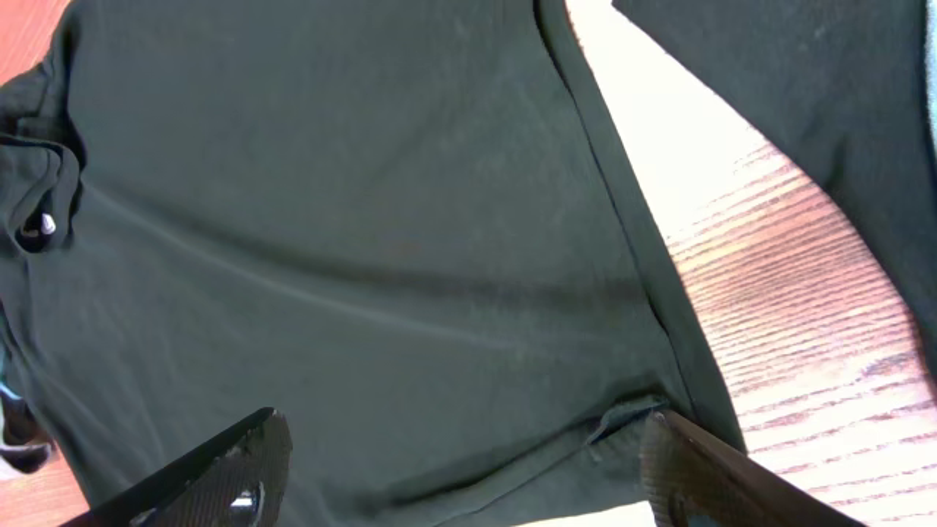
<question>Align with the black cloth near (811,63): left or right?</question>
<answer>right</answer>
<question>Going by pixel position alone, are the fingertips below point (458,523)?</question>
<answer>no</answer>
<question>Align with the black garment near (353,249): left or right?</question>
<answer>left</answer>
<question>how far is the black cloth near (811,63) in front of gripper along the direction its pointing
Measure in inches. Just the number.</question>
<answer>4.3</answer>
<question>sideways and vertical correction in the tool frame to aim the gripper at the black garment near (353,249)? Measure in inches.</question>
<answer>2.6 to the left; 1.5 down</answer>
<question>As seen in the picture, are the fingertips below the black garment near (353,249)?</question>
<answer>yes</answer>
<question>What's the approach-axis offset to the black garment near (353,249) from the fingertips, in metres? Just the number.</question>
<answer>0.185</answer>
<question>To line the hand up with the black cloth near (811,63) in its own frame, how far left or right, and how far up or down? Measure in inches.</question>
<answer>4.8 to the right; 2.6 up</answer>
